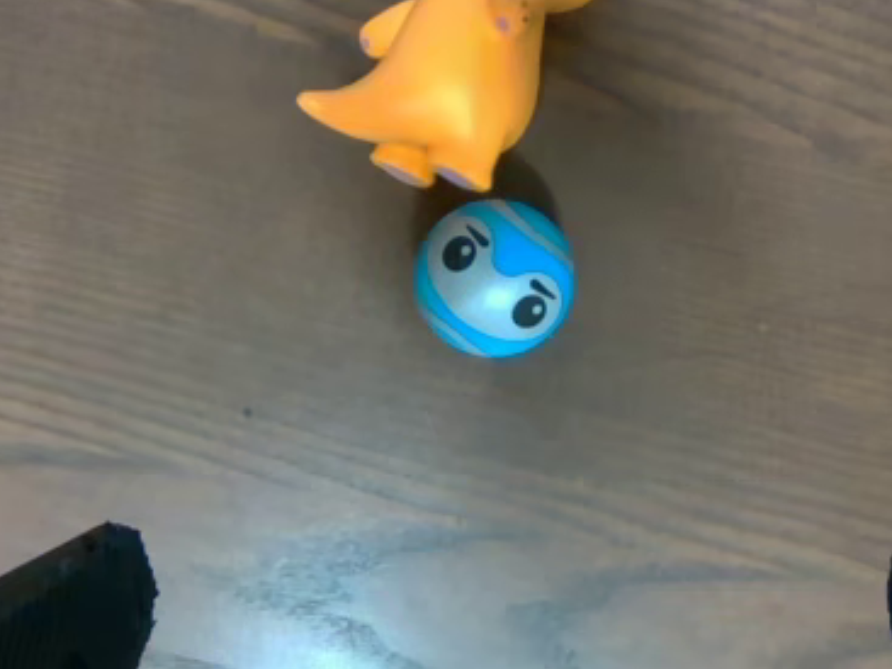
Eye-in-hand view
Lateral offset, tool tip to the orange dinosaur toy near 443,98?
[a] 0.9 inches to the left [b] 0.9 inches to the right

a

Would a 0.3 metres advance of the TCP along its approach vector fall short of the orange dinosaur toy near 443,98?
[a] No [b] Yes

a

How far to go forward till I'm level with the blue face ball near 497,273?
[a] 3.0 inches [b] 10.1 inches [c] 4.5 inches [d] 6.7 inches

d

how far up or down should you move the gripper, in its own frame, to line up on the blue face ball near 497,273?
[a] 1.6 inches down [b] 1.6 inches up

a

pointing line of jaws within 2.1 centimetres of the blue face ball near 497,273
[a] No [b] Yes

a

